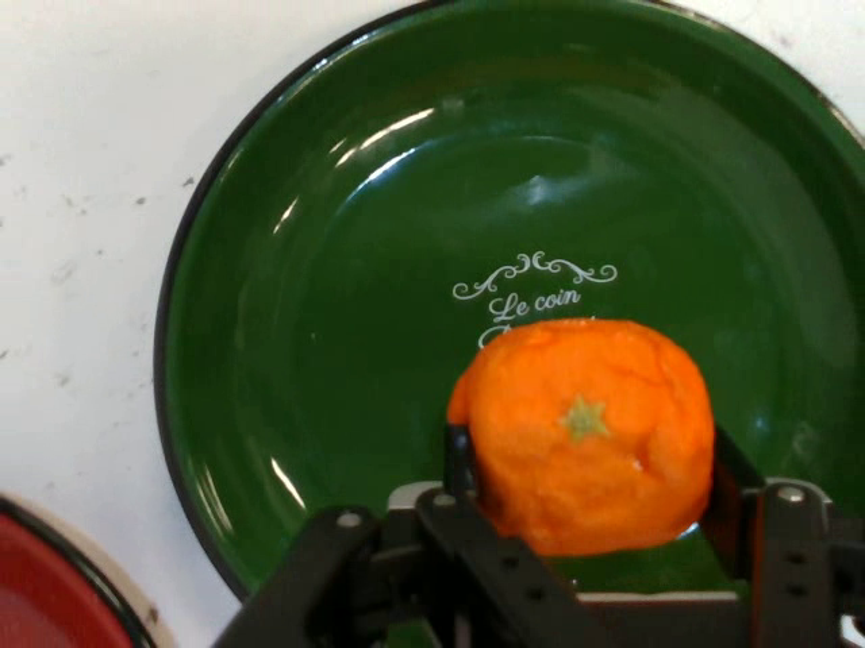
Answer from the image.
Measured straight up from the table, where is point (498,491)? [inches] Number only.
3.7
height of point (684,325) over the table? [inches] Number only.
0.0
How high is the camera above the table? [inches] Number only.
10.4
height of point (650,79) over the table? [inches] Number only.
0.7
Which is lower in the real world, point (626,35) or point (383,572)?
point (626,35)
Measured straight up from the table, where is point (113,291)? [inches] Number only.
0.0
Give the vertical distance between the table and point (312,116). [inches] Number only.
0.9
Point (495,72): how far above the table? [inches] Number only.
0.6
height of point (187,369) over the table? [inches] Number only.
1.0
